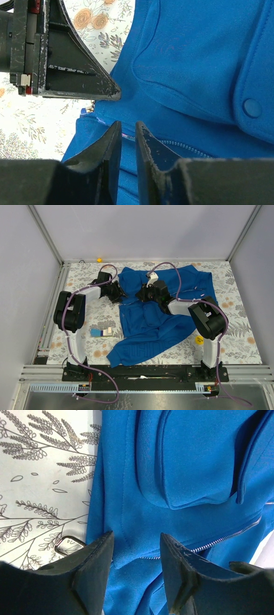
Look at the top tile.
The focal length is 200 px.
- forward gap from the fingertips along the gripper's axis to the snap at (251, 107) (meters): 0.01
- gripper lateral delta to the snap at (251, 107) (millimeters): right by 93
